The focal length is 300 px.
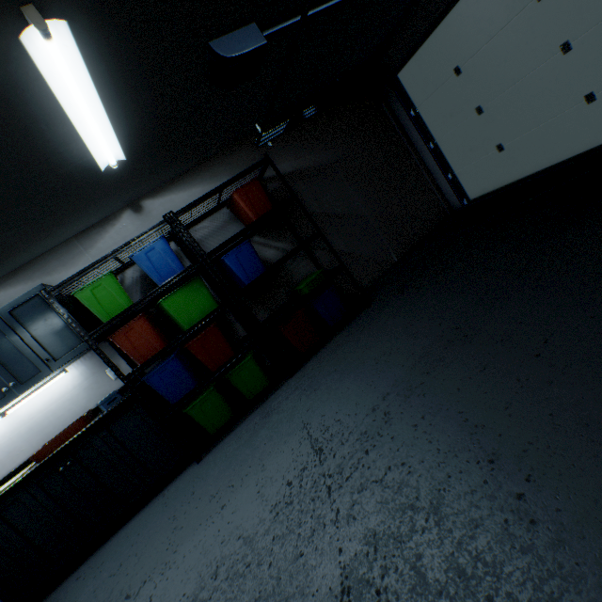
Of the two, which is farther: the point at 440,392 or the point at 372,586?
the point at 440,392

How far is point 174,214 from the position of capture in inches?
111

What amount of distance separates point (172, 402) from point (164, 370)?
32 centimetres

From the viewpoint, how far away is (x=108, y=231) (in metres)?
3.17

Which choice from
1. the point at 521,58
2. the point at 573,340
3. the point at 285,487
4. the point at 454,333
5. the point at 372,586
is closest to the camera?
the point at 372,586

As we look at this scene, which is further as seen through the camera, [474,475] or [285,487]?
[285,487]

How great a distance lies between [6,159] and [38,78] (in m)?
0.58

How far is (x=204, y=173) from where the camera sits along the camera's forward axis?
3.53 meters

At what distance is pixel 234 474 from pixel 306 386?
89 cm

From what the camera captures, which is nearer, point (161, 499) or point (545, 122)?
point (161, 499)

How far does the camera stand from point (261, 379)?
306 centimetres

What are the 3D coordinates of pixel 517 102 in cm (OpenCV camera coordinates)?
(238, -217, 330)

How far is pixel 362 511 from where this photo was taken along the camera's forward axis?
4.25 feet

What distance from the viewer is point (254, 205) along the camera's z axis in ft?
10.4

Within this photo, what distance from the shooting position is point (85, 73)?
1534mm

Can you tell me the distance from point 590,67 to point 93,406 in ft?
18.8

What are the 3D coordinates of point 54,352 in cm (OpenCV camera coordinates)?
(-222, 46, 271)

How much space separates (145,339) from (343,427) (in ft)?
6.44

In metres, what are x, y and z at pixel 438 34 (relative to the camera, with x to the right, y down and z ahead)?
(1.58, -3.06, 3.45)

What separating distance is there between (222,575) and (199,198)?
9.19 ft

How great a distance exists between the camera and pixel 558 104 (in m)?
3.06

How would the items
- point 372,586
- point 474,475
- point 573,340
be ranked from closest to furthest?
point 372,586 < point 474,475 < point 573,340

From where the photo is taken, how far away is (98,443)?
2.57 m
